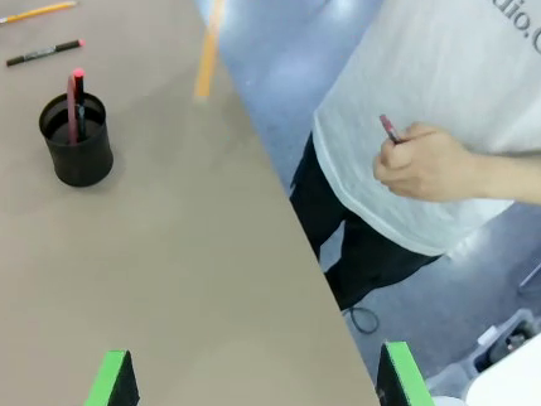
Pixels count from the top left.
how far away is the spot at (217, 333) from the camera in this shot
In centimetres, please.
52.0 centimetres

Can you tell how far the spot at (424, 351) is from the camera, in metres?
1.539 metres

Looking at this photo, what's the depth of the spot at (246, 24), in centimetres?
212.6 centimetres

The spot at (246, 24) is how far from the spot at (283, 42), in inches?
7.9 inches

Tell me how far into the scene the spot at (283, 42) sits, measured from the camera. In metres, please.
2.120 metres

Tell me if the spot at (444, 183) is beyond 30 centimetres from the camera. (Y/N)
Y

